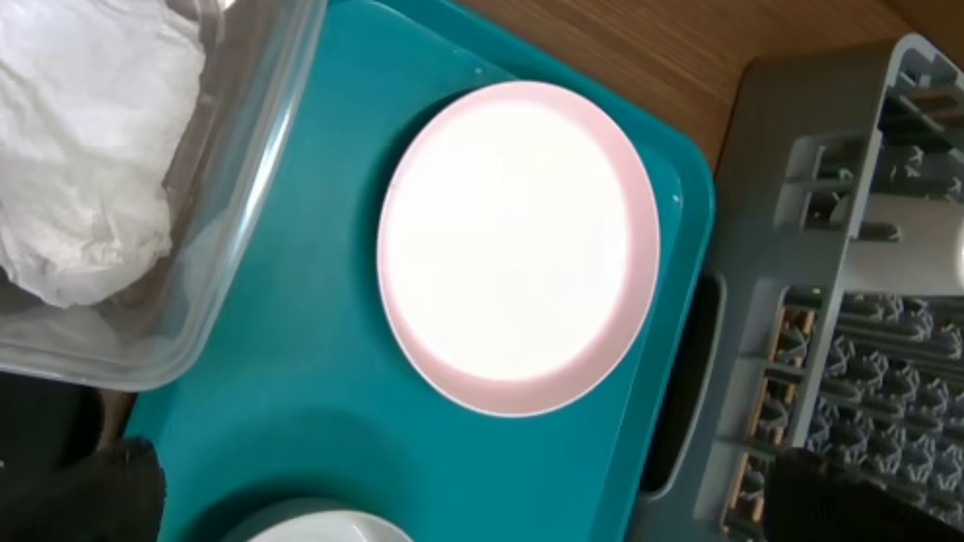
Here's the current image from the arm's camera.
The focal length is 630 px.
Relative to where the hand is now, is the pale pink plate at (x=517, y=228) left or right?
right
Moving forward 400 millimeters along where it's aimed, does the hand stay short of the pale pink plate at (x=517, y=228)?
no
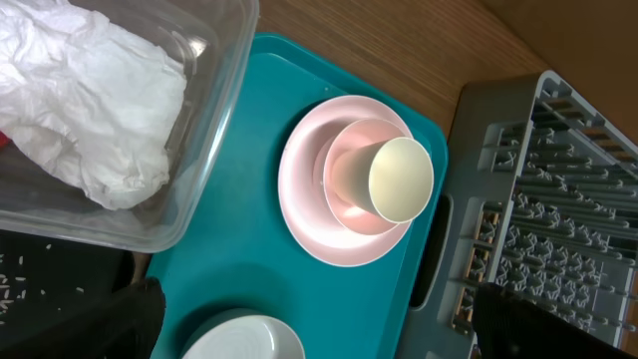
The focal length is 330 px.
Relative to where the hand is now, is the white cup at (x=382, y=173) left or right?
right
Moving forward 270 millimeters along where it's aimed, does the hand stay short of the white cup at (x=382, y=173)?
no
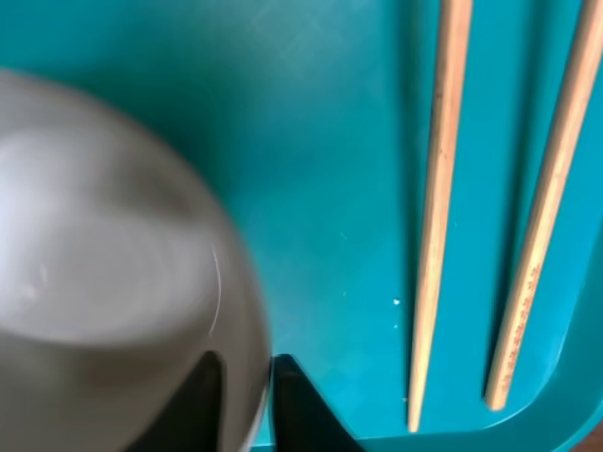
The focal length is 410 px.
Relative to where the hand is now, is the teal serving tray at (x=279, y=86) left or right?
right
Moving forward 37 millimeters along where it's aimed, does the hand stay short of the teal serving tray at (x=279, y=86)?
yes
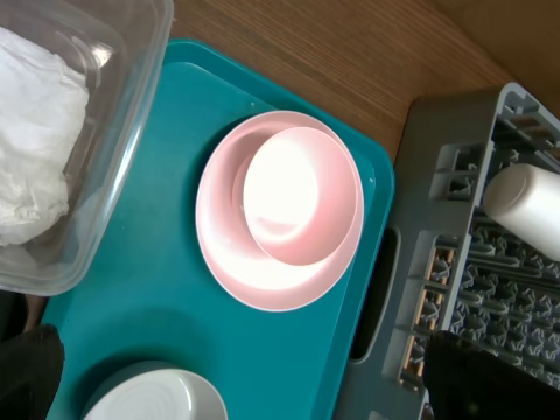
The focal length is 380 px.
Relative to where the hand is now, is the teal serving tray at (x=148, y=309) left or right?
left
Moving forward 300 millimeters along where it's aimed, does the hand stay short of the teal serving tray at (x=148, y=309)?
no
